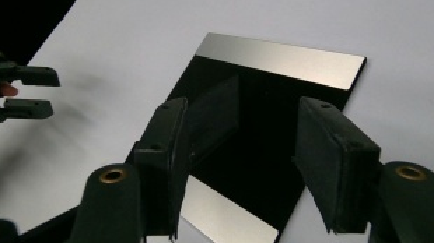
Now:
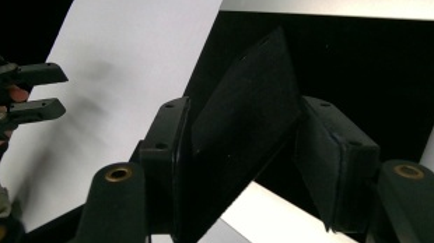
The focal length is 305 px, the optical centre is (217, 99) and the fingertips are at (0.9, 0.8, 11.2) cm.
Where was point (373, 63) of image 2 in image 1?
[292, 108]
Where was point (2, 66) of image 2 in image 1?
[1, 62]
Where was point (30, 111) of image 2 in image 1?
[22, 107]
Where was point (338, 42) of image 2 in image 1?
[273, 92]
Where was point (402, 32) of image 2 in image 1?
[312, 91]
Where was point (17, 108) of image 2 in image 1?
[11, 103]
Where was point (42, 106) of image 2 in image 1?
[34, 105]
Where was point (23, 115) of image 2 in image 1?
[14, 110]
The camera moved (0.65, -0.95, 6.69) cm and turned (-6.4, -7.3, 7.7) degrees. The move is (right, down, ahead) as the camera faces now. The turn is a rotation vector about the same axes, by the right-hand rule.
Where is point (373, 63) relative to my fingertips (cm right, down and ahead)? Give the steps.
Same point in image 1: (292, 108)
Lens distortion: small
Without the rotation = (292, 108) rotated by (6.4, 7.3, -7.7) degrees = (333, 60)
Parallax in x = 333 - 373 = -40 px
Pixels from centre = 333 - 217 = 116 px
Depth = (focal length × move right - pixels from centre × move ahead) / parallax = (305 × 0.65 - 116 × 6.69) / (-40) = (198.25 - 776.04) / (-40) = -577.79 / (-40) = 14.4 cm
Right of the camera = (x - centre x) × depth / focal length = (373 - 217) × 14.4 / 305 = 7.4 cm
Down from the camera = (y - centre y) × depth / focal length = (63 - 99) × 14.4 / 305 = -1.7 cm
From the fingertips = (right, down, depth) - fingertips = (7.4, -1.7, 14.4) - (0.9, 0.8, 11.2) = (6.5, -2.5, 3.2) cm
Between the fingers? no
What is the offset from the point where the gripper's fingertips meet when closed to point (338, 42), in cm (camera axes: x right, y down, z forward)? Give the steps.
Same point in image 1: (273, 92)
Lens distortion: small
Without the rotation = (273, 92) rotated by (6.4, 7.3, -7.7) degrees = (311, 46)
Parallax in x = 311 - 338 = -27 px
Pixels from centre = 311 - 217 = 94 px
Depth = (focal length × move right - pixels from centre × move ahead) / parallax = (305 × 0.65 - 94 × 6.69) / (-27) = (198.25 - 628.86) / (-27) = -430.61 / (-27) = 15.9 cm
Right of the camera = (x - centre x) × depth / focal length = (338 - 217) × 15.9 / 305 = 6.3 cm
Down from the camera = (y - centre y) × depth / focal length = (42 - 99) × 15.9 / 305 = -3.0 cm
From the fingertips = (right, down, depth) - fingertips = (6.3, -3.0, 15.9) - (0.9, 0.8, 11.2) = (5.4, -3.8, 4.7) cm
Between the fingers? no
